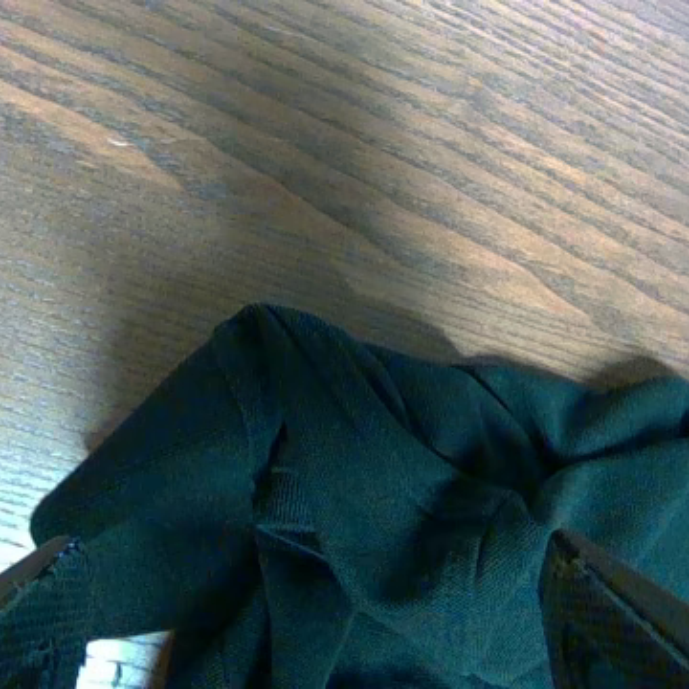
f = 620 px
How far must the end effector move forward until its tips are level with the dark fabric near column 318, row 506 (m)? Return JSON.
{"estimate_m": 0.073}

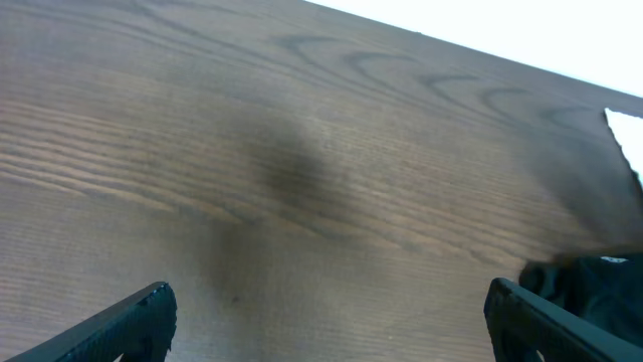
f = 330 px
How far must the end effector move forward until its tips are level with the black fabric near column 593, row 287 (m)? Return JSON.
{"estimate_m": 0.202}

